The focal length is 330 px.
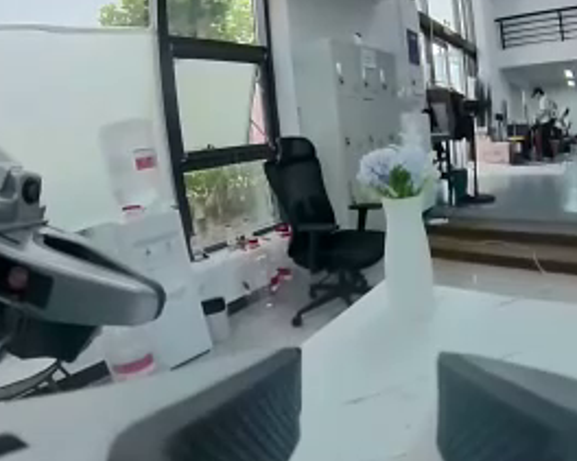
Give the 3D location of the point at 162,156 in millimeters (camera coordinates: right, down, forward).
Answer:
(-875, -494, 2266)

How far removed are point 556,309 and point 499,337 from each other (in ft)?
0.471

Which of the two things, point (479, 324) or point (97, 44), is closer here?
point (479, 324)

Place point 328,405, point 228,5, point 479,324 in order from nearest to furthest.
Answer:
point 328,405
point 479,324
point 228,5

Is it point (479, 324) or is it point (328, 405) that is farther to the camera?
point (479, 324)

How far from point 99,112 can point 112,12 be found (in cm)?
68.0

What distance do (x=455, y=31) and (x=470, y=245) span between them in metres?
3.803

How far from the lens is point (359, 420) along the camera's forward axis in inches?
15.74

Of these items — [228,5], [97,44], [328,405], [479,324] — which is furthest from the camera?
[228,5]

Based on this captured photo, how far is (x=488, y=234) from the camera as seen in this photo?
252.2 cm

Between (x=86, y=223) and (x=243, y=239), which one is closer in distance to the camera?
(x=86, y=223)

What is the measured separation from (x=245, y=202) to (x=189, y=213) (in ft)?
1.912

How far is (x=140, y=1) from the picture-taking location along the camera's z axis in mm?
1993

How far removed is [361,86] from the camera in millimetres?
2376

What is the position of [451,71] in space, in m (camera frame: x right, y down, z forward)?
(2.429, -2.481, 4.303)

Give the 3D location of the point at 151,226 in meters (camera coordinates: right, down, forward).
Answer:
(-0.696, -0.016, 1.702)

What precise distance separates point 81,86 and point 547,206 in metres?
4.015

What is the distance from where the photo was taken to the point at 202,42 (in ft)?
7.489

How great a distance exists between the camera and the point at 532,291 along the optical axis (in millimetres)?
1757

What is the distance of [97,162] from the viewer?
2.043 metres

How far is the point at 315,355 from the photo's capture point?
559 mm

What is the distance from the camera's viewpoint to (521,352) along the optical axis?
41.9 cm

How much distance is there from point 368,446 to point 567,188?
4.204 m
